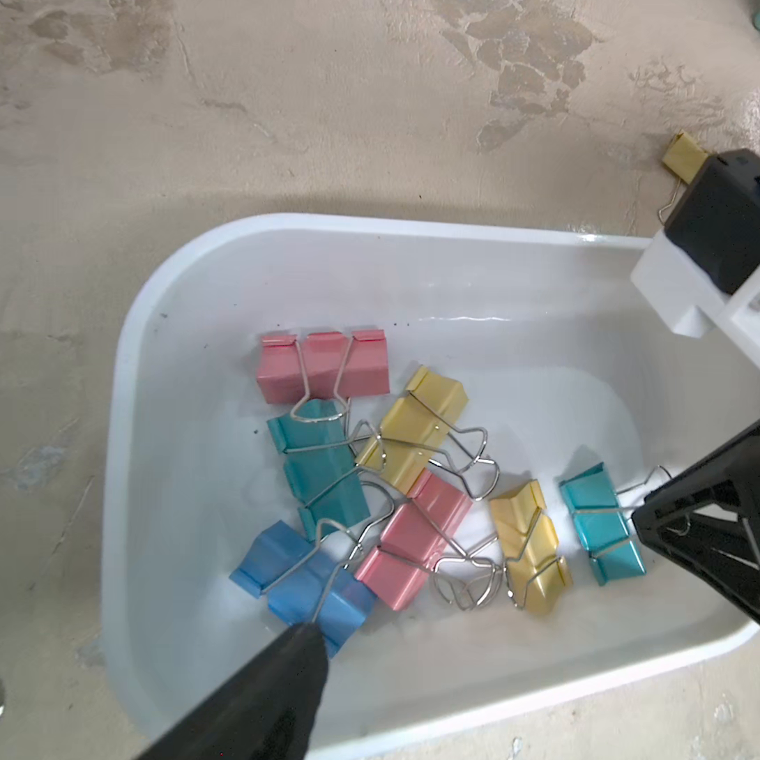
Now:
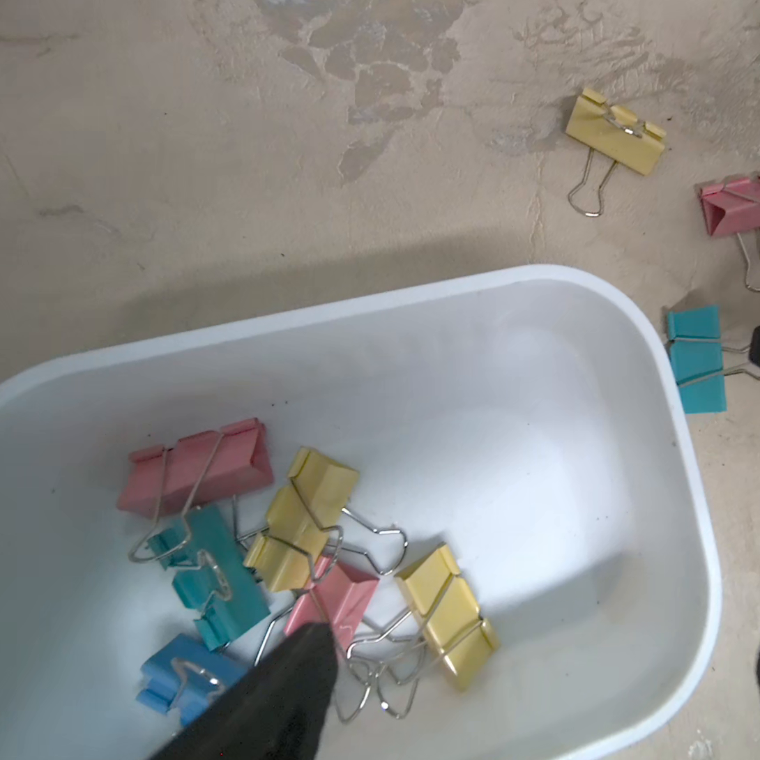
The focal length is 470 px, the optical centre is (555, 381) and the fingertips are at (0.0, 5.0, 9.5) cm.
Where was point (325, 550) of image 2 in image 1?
[427, 466]
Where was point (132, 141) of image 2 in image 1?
[302, 64]
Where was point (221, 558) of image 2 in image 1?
[336, 451]
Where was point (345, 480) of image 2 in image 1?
[459, 402]
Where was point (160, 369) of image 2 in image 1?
[339, 250]
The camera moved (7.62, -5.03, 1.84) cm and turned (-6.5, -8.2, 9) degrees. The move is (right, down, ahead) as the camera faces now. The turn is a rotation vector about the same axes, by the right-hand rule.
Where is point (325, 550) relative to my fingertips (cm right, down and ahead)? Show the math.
Same point in image 1: (427, 466)
Lens distortion: small
With the camera's turn undone = (427, 466) rotated by (6.5, 8.2, -9) degrees = (508, 423)
Shift in x = 508 − 325 = 183 px
Pixels from centre = 508 − 555 = -47 px
Depth = (focal length × move right − pixels from centre × move ahead) / shift = (470 × 7.62 − (-47) × 1.84) / 183 = (3581.4 − (-86.48)) / 183 = 3667.88 / 183 = 20.0 cm
Right of the camera ≈ -9.8 cm
Down from the camera ≈ 6.8 cm
From the fingertips = (right, down, depth) − fingertips = (-9.8, 6.8, 20.0) − (0.0, 5.0, 9.5) = (-9.8, 1.8, 10.5) cm
Between the fingers? no
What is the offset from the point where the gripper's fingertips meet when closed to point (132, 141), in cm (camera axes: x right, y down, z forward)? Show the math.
Same point in image 1: (302, 64)
Lens distortion: small
With the camera's turn undone = (302, 64) rotated by (6.5, 8.2, -9) degrees = (317, 48)
Shift in x = 317 − 132 = 185 px
Pixels from centre = 317 − 555 = -238 px
Depth = (focal length × move right − pixels from centre × move ahead) / shift = (470 × 7.62 − (-238) × 1.84) / 185 = (3581.4 − (-437.92)) / 185 = 4019.32 / 185 = 21.7 cm
Right of the camera ≈ -19.6 cm
Down from the camera ≈ -10.4 cm
From the fingertips = (right, down, depth) − fingertips = (-19.6, -10.4, 21.7) − (0.0, 5.0, 9.5) = (-19.6, -15.4, 12.2) cm
Between the fingers? no
